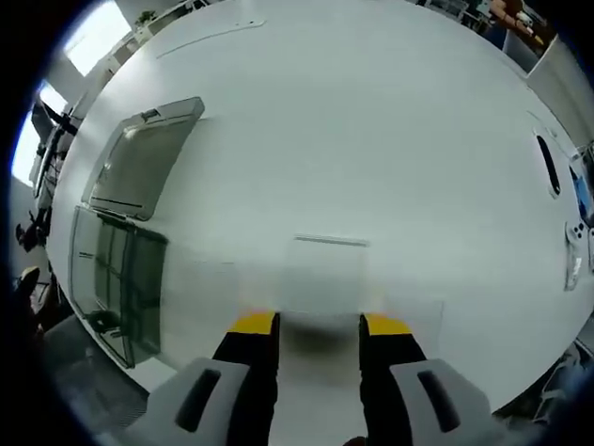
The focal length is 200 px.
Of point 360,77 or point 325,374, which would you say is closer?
point 325,374

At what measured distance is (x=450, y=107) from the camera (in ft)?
0.473

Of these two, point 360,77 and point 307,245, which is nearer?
point 307,245

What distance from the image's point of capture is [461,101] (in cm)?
14.6

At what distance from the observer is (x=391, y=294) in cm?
11.7

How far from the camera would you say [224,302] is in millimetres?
127

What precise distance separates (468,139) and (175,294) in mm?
312

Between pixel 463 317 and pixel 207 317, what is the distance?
203 millimetres

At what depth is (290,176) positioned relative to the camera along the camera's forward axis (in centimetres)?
14.1

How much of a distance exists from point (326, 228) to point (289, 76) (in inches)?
6.52

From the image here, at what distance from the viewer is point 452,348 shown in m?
0.098

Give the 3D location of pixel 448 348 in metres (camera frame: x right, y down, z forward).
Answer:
(0.119, 0.101, 0.099)

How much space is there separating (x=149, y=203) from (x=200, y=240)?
1.95 inches

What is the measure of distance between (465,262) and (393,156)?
0.105 meters

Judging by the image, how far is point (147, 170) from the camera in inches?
5.44

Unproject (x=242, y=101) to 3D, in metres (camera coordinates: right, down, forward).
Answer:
(-0.056, -0.121, 0.166)

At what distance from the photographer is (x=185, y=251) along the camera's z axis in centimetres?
13.9

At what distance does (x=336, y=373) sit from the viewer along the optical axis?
10.8 centimetres

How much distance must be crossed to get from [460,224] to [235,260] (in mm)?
176

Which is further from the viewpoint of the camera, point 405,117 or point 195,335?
point 405,117

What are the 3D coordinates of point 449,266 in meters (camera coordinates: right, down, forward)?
(0.114, 0.033, 0.114)
